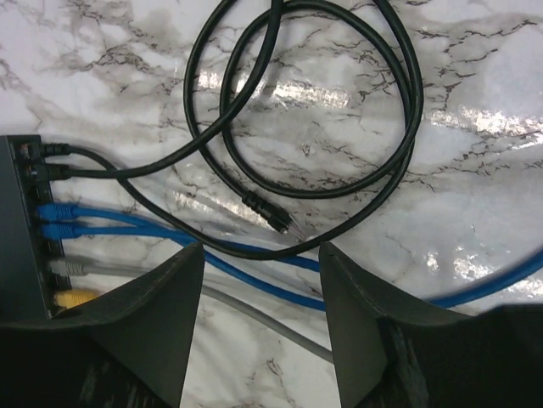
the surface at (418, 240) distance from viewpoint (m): 0.183
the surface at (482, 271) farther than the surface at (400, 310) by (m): 0.102
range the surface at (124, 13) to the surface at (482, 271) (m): 0.262
